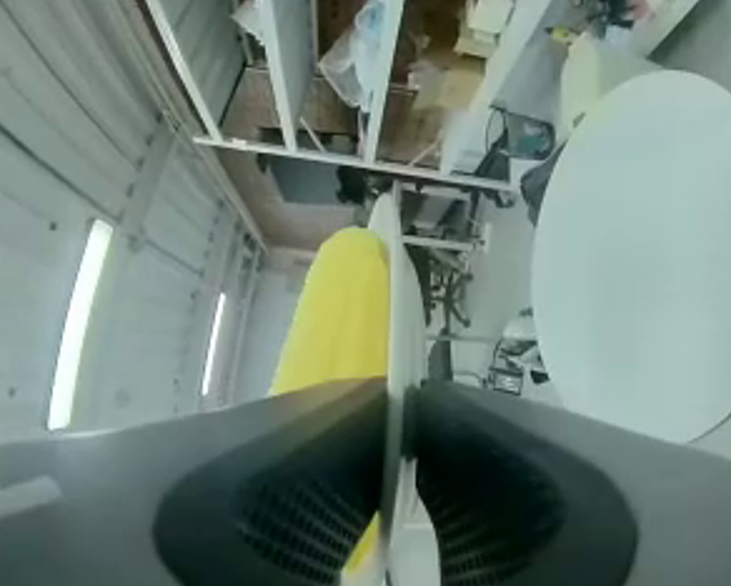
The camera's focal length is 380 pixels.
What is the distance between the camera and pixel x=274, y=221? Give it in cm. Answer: 492.3
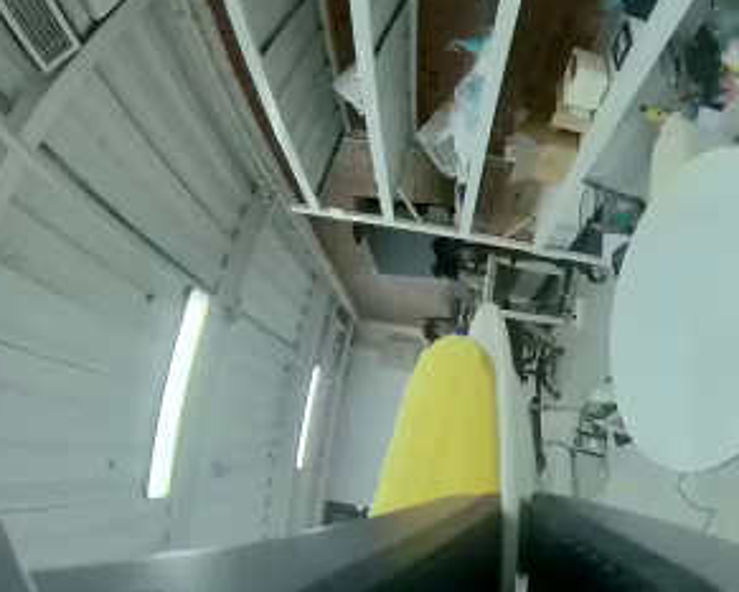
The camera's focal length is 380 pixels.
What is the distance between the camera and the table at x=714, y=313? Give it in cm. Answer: 36.2
